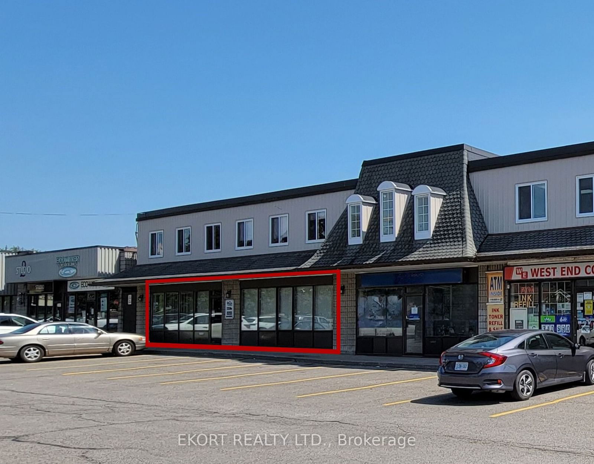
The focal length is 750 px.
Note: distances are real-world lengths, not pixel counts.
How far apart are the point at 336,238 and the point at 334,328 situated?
3264 mm

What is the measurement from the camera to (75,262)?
38.4m

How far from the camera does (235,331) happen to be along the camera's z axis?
101ft

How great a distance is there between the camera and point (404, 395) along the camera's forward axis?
598 inches

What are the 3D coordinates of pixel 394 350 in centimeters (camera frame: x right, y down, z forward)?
(325, 395, 2511)

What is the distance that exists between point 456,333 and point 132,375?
10.0 meters

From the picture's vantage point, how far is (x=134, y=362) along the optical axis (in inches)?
965

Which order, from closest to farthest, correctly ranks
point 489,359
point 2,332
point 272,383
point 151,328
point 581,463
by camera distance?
point 581,463 < point 489,359 < point 272,383 < point 2,332 < point 151,328

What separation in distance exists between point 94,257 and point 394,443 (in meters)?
29.6

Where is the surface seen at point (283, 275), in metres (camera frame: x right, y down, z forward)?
(-0.49, 1.59, 27.77)

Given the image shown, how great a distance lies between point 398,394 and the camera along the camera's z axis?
15398 mm

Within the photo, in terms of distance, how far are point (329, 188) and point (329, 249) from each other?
8.63 feet

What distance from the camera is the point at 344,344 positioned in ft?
87.2

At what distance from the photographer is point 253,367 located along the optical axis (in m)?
22.3

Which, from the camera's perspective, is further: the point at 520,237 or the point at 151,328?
the point at 151,328

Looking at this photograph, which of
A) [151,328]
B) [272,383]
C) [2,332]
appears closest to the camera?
[272,383]

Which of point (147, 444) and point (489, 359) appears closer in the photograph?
point (147, 444)

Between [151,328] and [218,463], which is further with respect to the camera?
[151,328]

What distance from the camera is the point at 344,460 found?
8695 mm

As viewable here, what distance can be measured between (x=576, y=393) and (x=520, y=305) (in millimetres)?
7556

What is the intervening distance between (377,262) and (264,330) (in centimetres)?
737

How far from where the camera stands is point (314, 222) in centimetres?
2869

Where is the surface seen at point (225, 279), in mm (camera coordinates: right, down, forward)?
(-2904, 1956, 30719)
